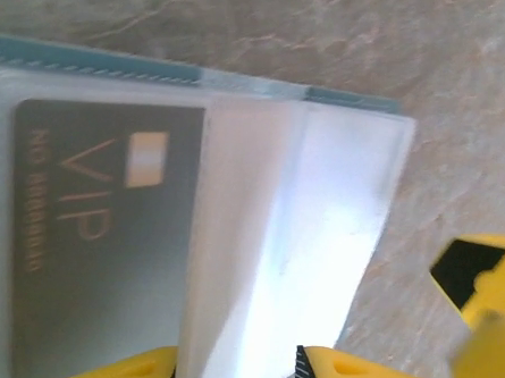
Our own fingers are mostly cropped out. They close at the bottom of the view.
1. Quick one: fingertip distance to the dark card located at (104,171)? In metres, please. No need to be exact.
0.05 m
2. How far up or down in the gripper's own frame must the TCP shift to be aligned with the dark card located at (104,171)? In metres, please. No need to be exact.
0.04 m up
